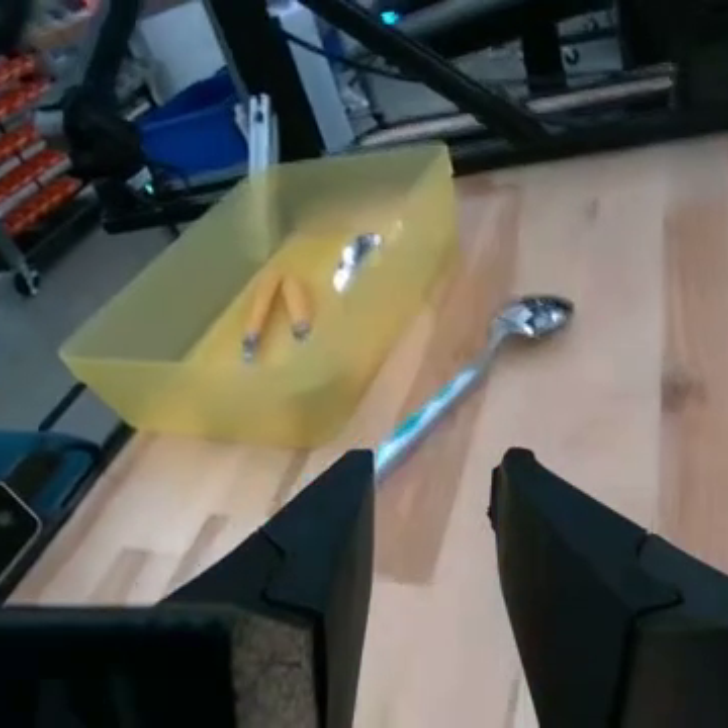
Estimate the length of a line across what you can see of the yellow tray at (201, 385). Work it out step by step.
Real size ≈ 27.7 cm
Opposite edges: (153, 432), (448, 156)
Apparent size = sqrt((448 - 153)^2 + (432 - 156)^2) = 404 px
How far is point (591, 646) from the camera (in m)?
0.07
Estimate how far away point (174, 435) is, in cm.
41.9
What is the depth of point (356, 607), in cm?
8.4
